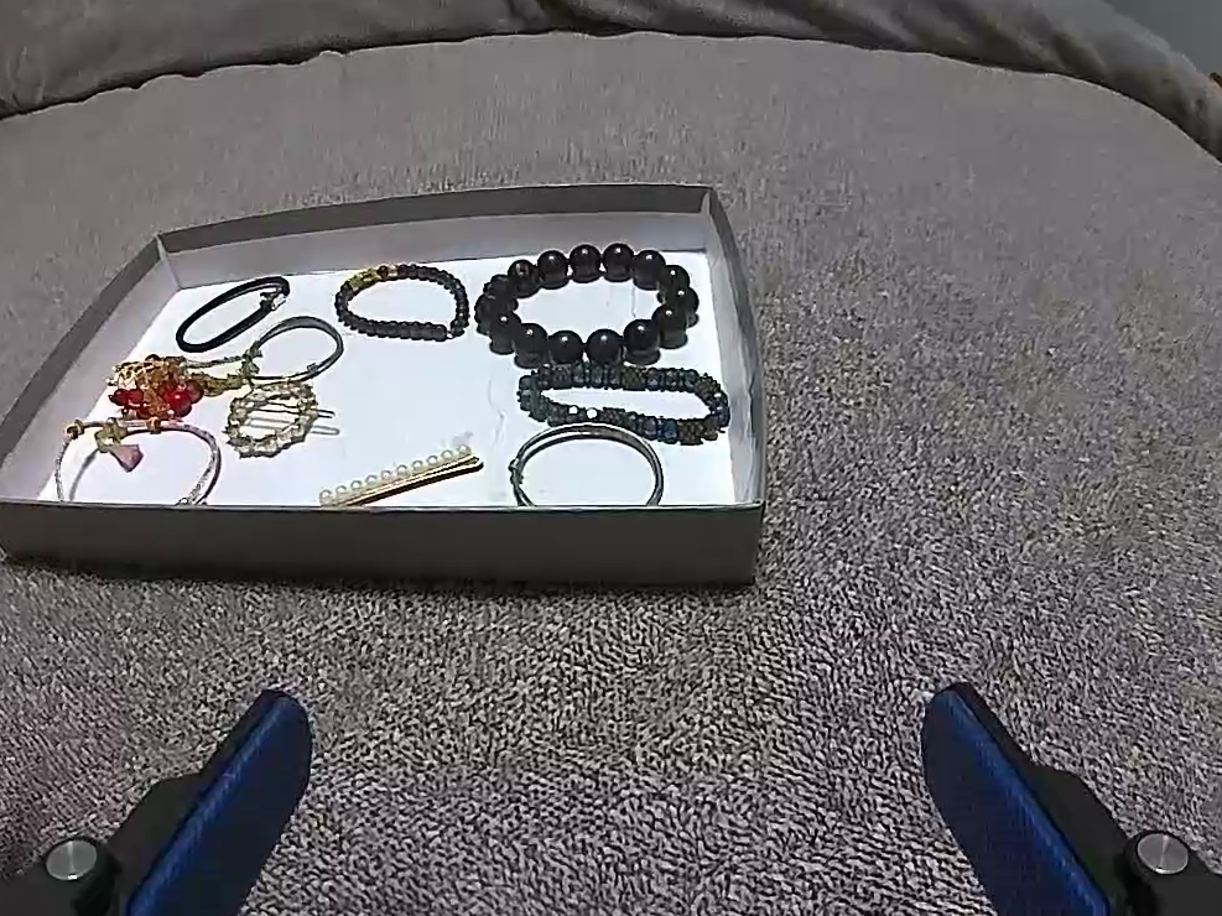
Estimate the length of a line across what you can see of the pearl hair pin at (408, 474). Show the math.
Real size ≈ 5.9 cm
Opposite edges: (318, 501), (477, 455)
Apparent size = √((477 − 318)² + (501 − 455)²) = 166 px
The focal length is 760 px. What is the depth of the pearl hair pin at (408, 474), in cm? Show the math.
Depth = focal length × real size ÷ apparent size = 760 × 5.9 ÷ 166 = 27.0 cm
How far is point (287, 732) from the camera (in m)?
0.098
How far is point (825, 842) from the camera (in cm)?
16.8
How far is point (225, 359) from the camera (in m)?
0.313
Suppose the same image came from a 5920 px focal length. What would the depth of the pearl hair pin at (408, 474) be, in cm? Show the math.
Depth = focal length × real size ÷ apparent size = 5920 × 5.9 ÷ 166 = 210.4 cm
